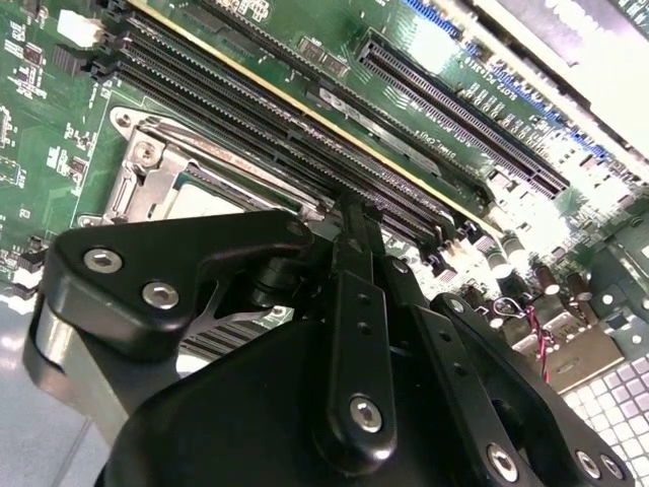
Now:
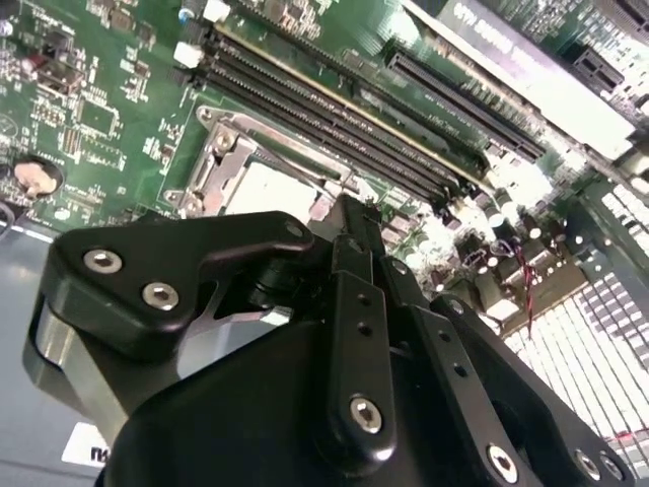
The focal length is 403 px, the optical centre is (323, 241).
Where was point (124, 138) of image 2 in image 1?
[20, 146]
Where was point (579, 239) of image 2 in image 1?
[608, 299]
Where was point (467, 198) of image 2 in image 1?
[465, 241]
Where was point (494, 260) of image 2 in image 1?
[498, 321]
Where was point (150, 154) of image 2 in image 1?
[57, 169]
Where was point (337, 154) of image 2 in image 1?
[296, 178]
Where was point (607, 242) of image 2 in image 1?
[647, 305]
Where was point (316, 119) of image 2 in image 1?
[267, 129]
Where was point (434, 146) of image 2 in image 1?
[420, 170]
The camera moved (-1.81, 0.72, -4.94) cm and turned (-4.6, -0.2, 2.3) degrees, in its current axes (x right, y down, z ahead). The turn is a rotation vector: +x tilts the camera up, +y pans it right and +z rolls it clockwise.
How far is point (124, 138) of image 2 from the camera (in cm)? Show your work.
In image 1: (20, 146)
Lens distortion: small
Corrected for the turn = (20, 146) rotated by (4.6, 0.2, -2.3) degrees = (11, 124)
Parallax in x = 11 - 124 = -113 px
Pixels from centre = 11 - 323 = -312 px
Depth = (focal length * move right - pixels from centre * move ahead) / parallax = (403 * (-1.81) - (-312) * (-4.94)) / (-113) = (-729.43 - 1541.28) / (-113) = -2270.71 / (-113) = 20.1 cm
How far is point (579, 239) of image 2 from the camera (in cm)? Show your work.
In image 1: (608, 299)
Lens distortion: small
Corrected for the turn = (608, 299) rotated by (4.6, 0.2, -2.3) degrees = (610, 255)
Parallax in x = 610 - 579 = 31 px
Pixels from centre = 610 - 323 = 287 px
Depth = (focal length * move right - pixels from centre * move ahead) / parallax = (403 * (-1.81) - 287 * (-4.94)) / 31 = (-729.43 - (-1417.78)) / 31 = 688.35 / 31 = 22.2 cm
